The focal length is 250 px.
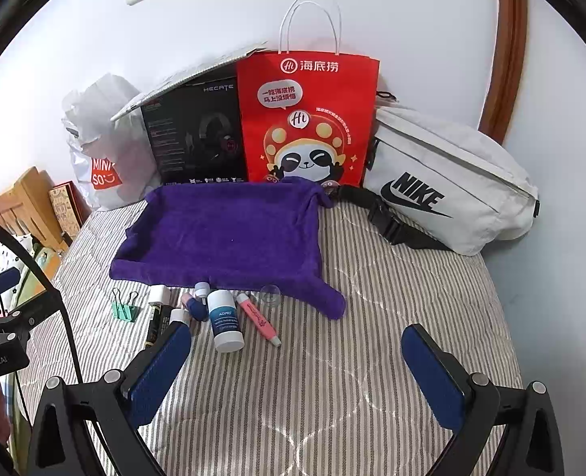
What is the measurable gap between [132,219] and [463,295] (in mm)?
659

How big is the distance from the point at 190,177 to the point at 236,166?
0.111 metres

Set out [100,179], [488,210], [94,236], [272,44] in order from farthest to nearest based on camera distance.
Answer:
[94,236]
[100,179]
[272,44]
[488,210]

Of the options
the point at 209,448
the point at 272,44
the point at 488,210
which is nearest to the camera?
the point at 209,448

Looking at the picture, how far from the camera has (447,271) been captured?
0.358 m

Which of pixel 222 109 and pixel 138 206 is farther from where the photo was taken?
pixel 138 206

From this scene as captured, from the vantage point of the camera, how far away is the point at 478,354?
9.96 inches

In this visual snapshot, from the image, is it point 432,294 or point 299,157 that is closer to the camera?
point 432,294

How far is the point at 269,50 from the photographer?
1.031ft

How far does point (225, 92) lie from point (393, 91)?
337mm

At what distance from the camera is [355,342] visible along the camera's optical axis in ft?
0.933

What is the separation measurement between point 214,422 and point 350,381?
0.551 feet

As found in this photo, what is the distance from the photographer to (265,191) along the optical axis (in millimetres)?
457

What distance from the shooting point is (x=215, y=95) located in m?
0.371

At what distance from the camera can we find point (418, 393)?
0.749 feet

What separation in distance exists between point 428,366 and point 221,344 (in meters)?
0.237

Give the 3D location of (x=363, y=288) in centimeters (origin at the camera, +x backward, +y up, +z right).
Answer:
(-34.1, -7.2, 10.2)

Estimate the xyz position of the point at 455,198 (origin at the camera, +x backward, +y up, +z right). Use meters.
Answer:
(-0.332, 0.067, 0.260)

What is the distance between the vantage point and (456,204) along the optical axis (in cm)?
33.5

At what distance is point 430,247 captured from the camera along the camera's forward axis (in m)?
0.386

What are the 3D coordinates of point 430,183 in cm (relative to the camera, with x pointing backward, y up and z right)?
(-35.6, 9.3, 22.6)

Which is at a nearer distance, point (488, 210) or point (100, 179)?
point (488, 210)

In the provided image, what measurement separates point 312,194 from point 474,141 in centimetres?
29.4
